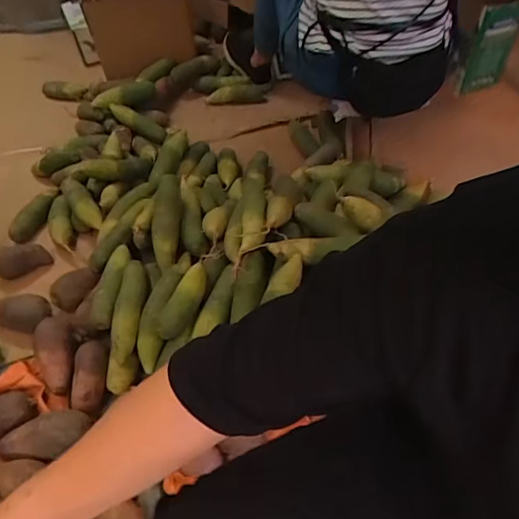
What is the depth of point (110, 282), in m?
0.951
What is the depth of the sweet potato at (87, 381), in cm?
90.1
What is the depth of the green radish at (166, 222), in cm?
97.3
